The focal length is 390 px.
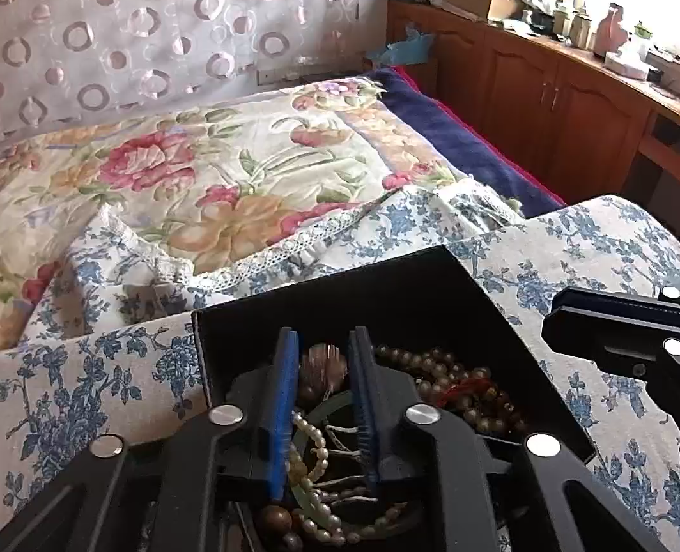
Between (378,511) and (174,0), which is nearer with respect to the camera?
(378,511)

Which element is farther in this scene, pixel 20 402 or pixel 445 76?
pixel 445 76

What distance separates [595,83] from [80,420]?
1.474m

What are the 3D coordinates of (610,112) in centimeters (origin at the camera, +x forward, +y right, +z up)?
(98.6, 90.2, 51.0)

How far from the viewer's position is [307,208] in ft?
2.473

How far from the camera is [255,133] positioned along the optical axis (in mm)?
1003

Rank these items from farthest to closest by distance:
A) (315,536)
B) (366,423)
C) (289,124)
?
(289,124) → (315,536) → (366,423)

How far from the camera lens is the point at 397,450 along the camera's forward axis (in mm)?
76

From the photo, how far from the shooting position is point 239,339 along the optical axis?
0.579ft

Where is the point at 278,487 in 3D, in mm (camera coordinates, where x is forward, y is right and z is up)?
(74, -12, -45)

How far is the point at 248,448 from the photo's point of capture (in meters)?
0.077

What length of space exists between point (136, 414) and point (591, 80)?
1451mm

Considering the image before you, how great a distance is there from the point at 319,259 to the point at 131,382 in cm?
38.3

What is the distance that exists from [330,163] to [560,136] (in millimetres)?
935

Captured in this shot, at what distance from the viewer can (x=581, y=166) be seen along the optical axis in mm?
1185

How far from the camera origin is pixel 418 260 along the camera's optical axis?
191 mm

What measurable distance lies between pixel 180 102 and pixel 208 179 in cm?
119.2

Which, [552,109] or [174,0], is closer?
[552,109]

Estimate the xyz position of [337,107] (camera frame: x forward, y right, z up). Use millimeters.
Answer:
(1122, -4, 513)

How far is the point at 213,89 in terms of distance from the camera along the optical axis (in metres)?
1.738

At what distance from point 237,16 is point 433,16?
0.946 meters

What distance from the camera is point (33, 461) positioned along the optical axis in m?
0.150

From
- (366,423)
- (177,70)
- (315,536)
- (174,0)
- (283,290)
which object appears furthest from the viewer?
(177,70)
